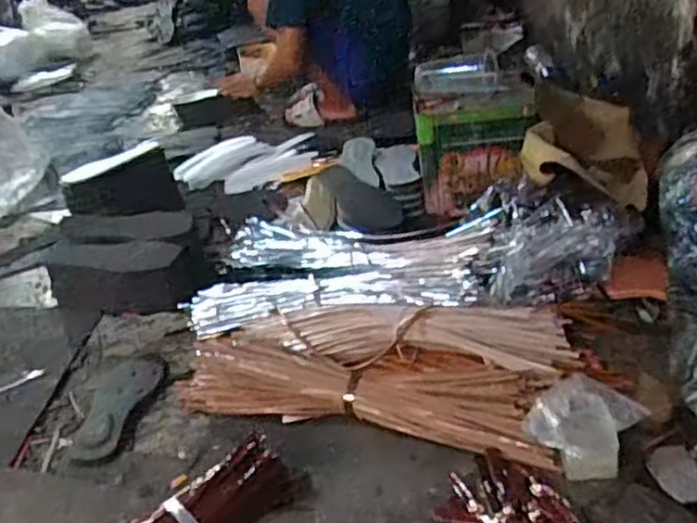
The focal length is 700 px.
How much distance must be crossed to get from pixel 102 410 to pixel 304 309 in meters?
0.347

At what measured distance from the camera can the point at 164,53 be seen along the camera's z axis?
278.4 cm

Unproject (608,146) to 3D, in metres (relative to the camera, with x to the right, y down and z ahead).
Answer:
(0.558, -0.248, 1.507)

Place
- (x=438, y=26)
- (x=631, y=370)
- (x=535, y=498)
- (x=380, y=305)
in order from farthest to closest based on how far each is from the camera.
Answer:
(x=438, y=26)
(x=380, y=305)
(x=631, y=370)
(x=535, y=498)

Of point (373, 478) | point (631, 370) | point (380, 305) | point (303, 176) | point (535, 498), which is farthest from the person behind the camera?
point (303, 176)

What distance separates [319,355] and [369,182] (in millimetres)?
525

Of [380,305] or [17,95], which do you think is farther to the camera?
[17,95]

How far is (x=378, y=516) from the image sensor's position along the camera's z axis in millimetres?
822

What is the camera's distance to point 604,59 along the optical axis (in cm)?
152.1

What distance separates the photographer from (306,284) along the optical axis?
119.7 cm

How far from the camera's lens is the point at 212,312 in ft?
4.049

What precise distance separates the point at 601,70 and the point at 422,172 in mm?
508

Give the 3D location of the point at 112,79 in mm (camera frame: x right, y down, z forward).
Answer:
(-901, -695, 2679)

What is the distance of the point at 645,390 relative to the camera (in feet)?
3.157

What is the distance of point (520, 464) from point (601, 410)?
122 mm

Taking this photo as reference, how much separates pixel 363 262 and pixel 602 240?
440mm

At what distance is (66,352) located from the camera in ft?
3.987

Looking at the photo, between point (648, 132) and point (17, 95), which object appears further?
point (17, 95)

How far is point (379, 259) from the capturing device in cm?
130.7

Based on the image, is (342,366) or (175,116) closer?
(342,366)

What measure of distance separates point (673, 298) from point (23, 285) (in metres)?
1.209

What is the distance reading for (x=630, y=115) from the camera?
55.35 inches

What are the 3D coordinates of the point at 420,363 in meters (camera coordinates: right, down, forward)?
(0.106, 0.152, 1.039)
